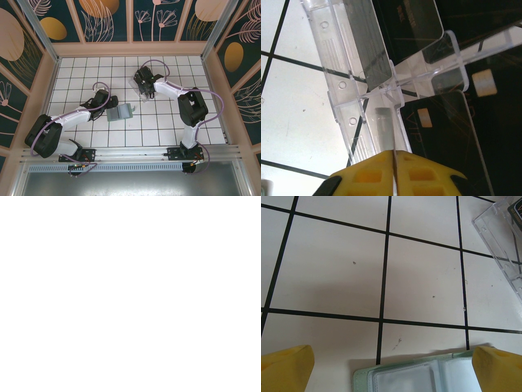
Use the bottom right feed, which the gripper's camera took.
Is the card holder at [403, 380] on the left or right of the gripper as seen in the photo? right
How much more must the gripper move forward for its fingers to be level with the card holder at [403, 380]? 30 mm
